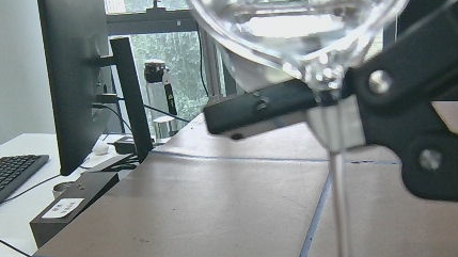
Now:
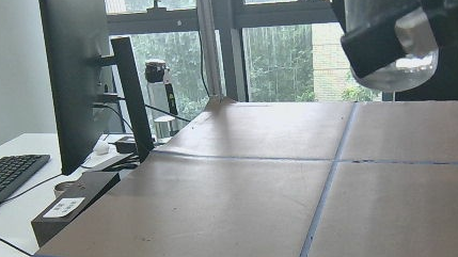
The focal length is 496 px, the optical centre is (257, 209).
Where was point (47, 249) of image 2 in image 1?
[46, 249]
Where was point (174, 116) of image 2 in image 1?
[173, 117]
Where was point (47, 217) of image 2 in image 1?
[46, 217]
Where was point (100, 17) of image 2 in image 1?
[100, 17]
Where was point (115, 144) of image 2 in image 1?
[114, 144]
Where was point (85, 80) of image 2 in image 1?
[85, 80]
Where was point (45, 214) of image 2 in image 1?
[44, 215]
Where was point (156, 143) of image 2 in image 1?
[155, 143]
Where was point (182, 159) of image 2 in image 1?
[181, 159]
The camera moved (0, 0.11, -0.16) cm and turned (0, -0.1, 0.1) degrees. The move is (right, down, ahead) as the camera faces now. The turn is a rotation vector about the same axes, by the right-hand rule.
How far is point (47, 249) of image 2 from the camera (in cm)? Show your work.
Same point in image 1: (46, 249)
Lens distortion: small
With the camera's turn undone = (46, 249) rotated by (0, 0.1, -0.1) degrees = (47, 249)
Parallax in x = 47 - 47 = 0 px, too small to triangulate
Depth: about 75.2 cm
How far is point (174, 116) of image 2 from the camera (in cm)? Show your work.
Same point in image 1: (173, 117)
Lens distortion: small
With the camera's turn undone = (173, 117) rotated by (0, 0.1, -0.1) degrees = (174, 117)
Parallax in y = 117 - 116 = 1 px, too small to triangulate
Depth: about 132.7 cm
